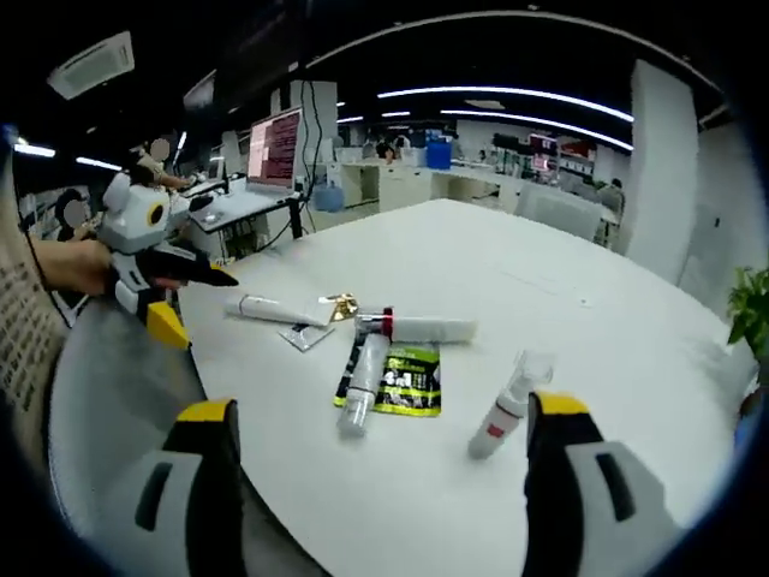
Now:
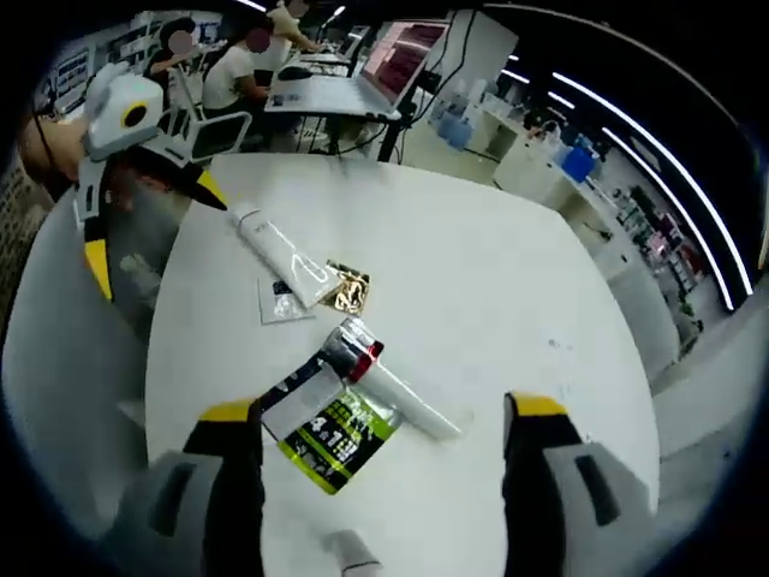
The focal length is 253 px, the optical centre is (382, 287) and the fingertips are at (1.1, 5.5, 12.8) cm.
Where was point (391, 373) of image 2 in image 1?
[409, 317]
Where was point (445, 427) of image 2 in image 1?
[467, 324]
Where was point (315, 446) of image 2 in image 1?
[399, 392]
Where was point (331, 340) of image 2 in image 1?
[357, 326]
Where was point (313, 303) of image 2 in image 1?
[328, 321]
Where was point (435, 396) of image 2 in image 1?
[444, 316]
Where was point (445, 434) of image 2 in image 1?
[469, 330]
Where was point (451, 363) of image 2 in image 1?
[440, 305]
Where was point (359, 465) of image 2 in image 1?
[438, 384]
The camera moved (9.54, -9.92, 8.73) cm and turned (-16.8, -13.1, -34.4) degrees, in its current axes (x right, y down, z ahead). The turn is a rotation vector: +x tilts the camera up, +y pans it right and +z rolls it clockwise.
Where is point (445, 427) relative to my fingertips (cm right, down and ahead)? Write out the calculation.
Same point in image 1: (467, 324)
Lens distortion: too large to triangulate
Depth by eye ≈ 21.4 cm
Right of the camera ≈ 6.1 cm
Down from the camera ≈ 13.7 cm
From the fingertips = (right, down, depth) - fingertips = (6.1, 13.7, 21.4) - (1.1, 5.5, 12.8) = (5.0, 8.2, 8.6) cm
If I closed now, would that point be between the fingertips? no
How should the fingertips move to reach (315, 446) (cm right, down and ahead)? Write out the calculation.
Same point in image 1: (399, 392)
Lens distortion: too large to triangulate
Depth by eye ≈ 19.5 cm
Right of the camera ≈ -6.2 cm
Down from the camera ≈ 14.8 cm
From the fingertips = (right, down, depth) - fingertips = (-6.2, 14.8, 19.5) - (1.1, 5.5, 12.8) = (-7.3, 9.3, 6.7) cm
If I closed now, would that point be between the fingertips? no
